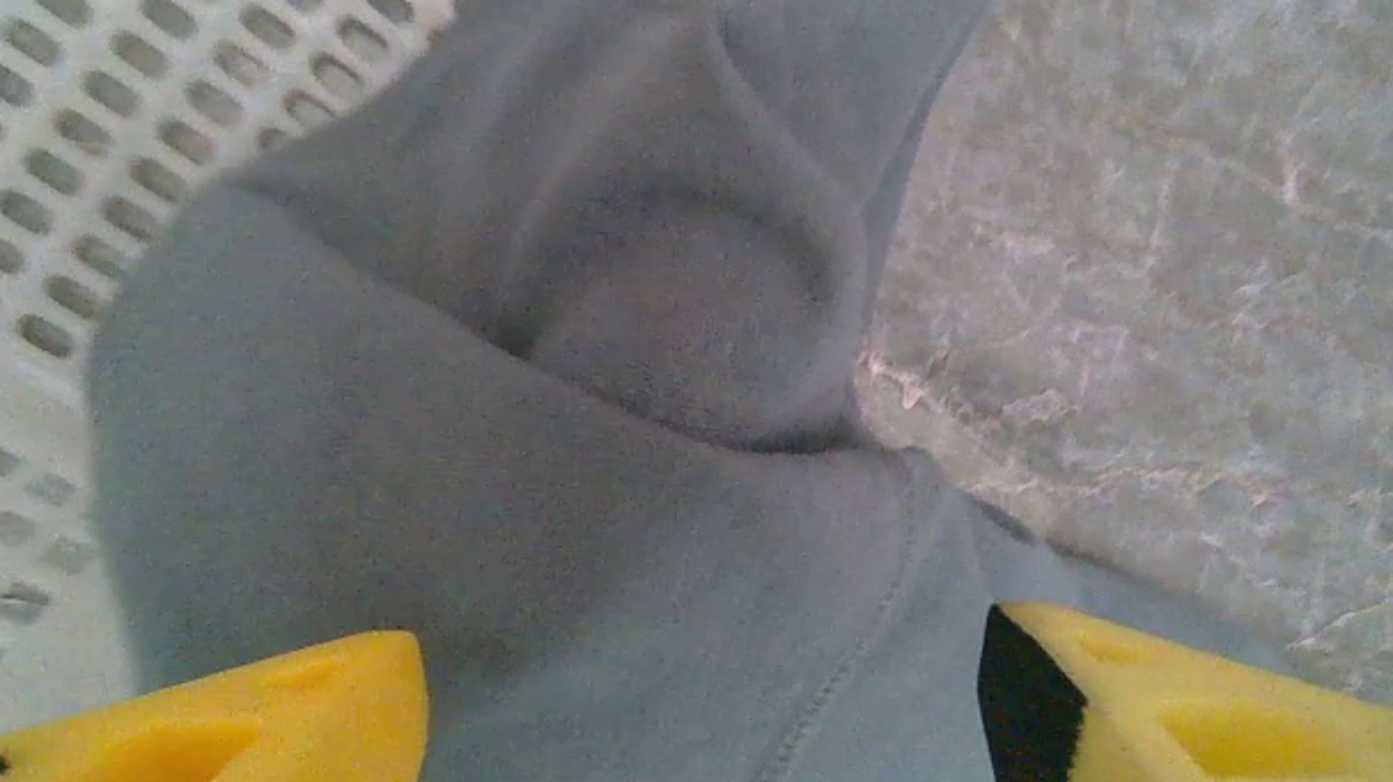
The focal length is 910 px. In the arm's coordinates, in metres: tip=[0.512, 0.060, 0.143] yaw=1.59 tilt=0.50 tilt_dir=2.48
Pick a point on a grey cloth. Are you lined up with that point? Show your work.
Grey cloth: at (483, 372)
Where the gripper would land: (553, 458)
Error right in the picture ≈ -0.013 m
Error up in the picture ≈ 0.017 m
Picture right, in the arm's axes = (cos(yaw), sin(yaw)) = (cos(1.59), sin(1.59)) = (-0.019, 1.000)
Picture up, in the arm's axes = (-sin(yaw), cos(yaw)) = (-1.000, -0.019)
Move = error right * picture right + error up * picture up = -0.013 * (-0.019, 1.000) + 0.017 * (-1.000, -0.019) = (-0.017, -0.013) m
New position = tip + move = (0.512, 0.060) + (-0.017, -0.013) = (0.495, 0.047) m
Length of the move = sqrt((-0.017)^2 + (-0.013)^2) = 0.021 m
Lined up (within 0.02 m)? 0.021 >= 0.02, so no
